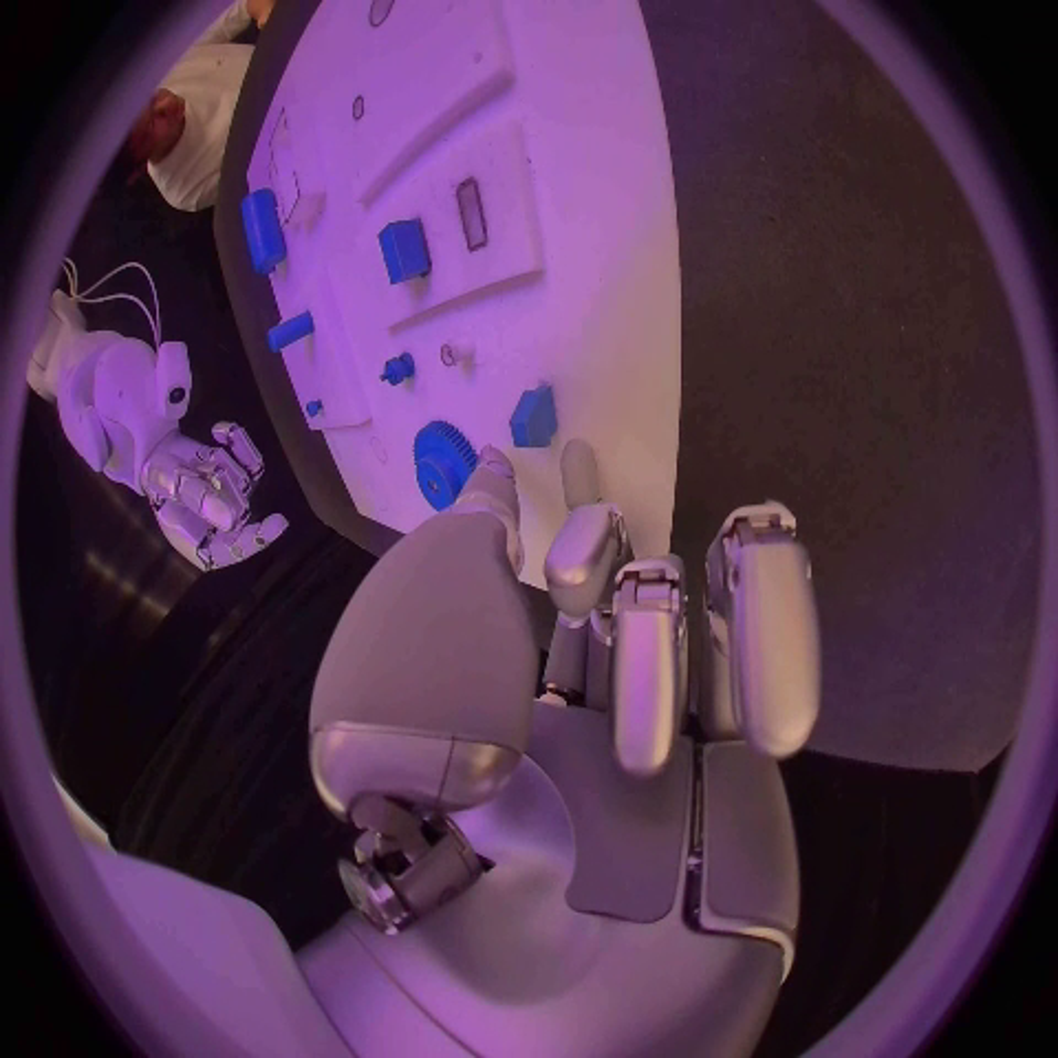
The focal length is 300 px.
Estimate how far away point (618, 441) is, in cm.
14.4
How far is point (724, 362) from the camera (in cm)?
9.9
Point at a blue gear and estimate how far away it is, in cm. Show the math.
Position in the image: (446, 457)
Endpoints: (422, 490), (459, 430)
Size in the image = sqrt((459 - 422)**2 + (490 - 430)**2) = 70 px
Actual size ~ 4.6 cm
Depth = focal length * actual size / size in the image = 300 * 4.6 / 70 = 19.7 cm
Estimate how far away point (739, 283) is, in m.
0.08
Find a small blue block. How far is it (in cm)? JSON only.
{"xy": [534, 419], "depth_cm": 14.0}
